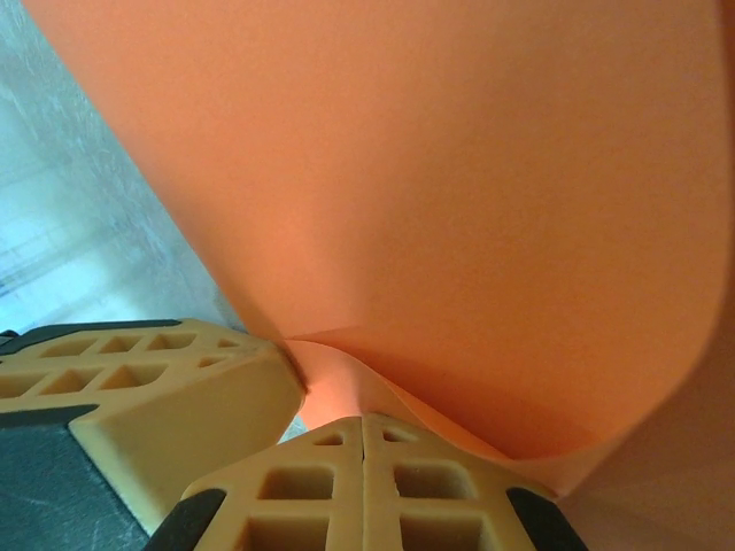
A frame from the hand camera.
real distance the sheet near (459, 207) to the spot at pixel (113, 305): 0.189 meters
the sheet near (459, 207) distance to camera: 0.049 meters
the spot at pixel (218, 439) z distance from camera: 0.086 meters
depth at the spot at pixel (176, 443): 0.080 meters
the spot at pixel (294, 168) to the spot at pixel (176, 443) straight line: 0.054 meters
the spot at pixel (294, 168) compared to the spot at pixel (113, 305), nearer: The spot at pixel (294, 168)
